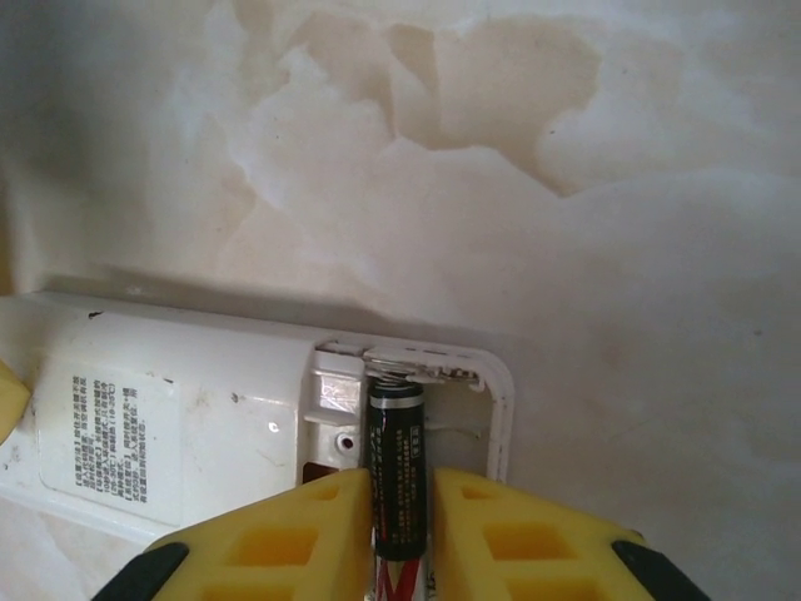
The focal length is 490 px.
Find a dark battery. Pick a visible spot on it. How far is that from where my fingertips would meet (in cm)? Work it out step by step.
Where the fingertips would meet: at (404, 491), depth ~ 9.3 cm
Dark battery: at (396, 413), depth ~ 8.7 cm
Ahead = object depth - fingertip depth = 8.7 - 9.3 = -0.6 cm
Right of the fingertips ~ -0.1 cm
Down from the fingertips ~ -1.6 cm
Total distance = sqrt(ahead**2 + right**2 + down**2) = sqrt((-0.6)**2 + (-0.1)**2 + (-1.6)**2) = 1.7 cm
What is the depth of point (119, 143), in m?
0.117
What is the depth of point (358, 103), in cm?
9.8
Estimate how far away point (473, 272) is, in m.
0.094
